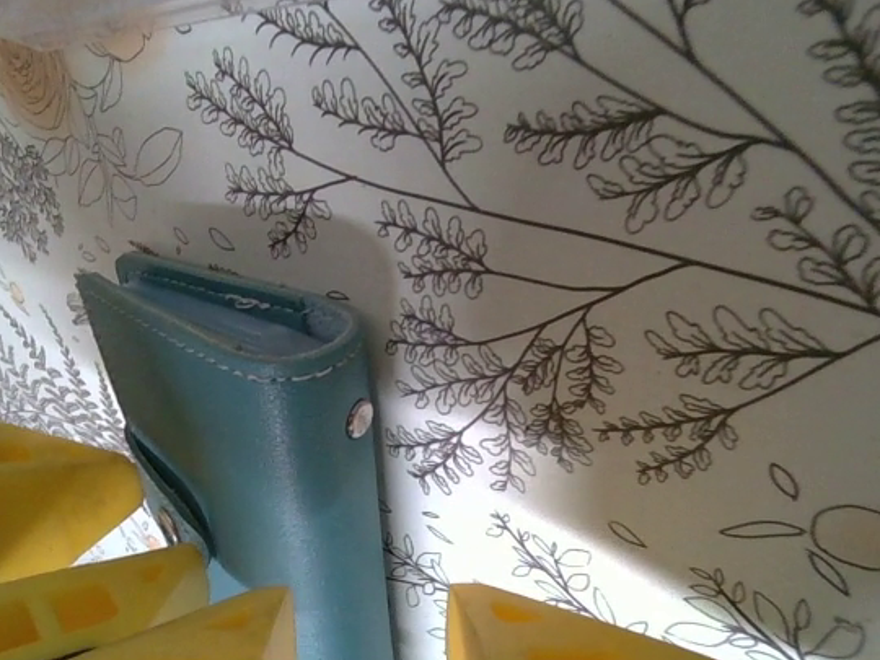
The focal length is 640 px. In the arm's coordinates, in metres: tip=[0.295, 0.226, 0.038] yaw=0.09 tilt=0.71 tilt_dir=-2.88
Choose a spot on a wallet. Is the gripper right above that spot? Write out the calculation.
Wallet: pixel (277, 470)
Where the gripper would land: (471, 510)
Error right in the picture ~ -0.023 m
Error up in the picture ~ 0.012 m
Picture right, in the arm's axes = (cos(yaw), sin(yaw)) = (cos(0.09), sin(0.09)) = (0.996, 0.090)
Picture up, in the arm's axes = (-sin(yaw), cos(yaw)) = (-0.090, 0.996)
Move = error right * picture right + error up * picture up = -0.023 * (0.996, 0.090) + 0.012 * (-0.090, 0.996) = (-0.024, 0.010) m
New position = tip + move = (0.295, 0.226) + (-0.024, 0.010) = (0.271, 0.236) m
Distance to move = sqrt((-0.024)**2 + 0.010**2) = 0.026 m
Lined up (within 0.02 m)? 0.026 >= 0.02, so no
